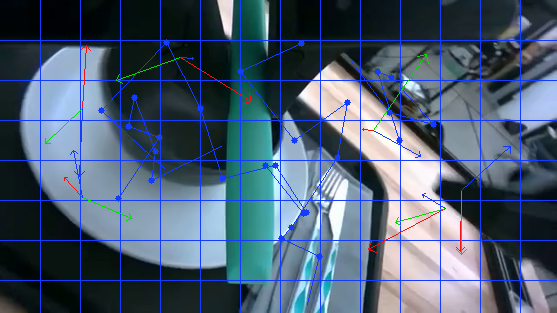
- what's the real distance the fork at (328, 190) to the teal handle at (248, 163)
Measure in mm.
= 282
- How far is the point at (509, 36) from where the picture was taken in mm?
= 2511
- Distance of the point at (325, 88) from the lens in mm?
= 524
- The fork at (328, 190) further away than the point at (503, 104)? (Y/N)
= N.
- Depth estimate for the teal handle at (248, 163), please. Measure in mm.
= 85
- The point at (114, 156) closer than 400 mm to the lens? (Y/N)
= Y.
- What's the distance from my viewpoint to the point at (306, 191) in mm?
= 326
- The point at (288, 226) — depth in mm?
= 266
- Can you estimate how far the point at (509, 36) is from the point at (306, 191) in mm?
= 3205
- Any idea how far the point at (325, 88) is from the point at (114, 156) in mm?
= 387
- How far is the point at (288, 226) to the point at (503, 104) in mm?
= 5616
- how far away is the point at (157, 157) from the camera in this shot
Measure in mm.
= 252
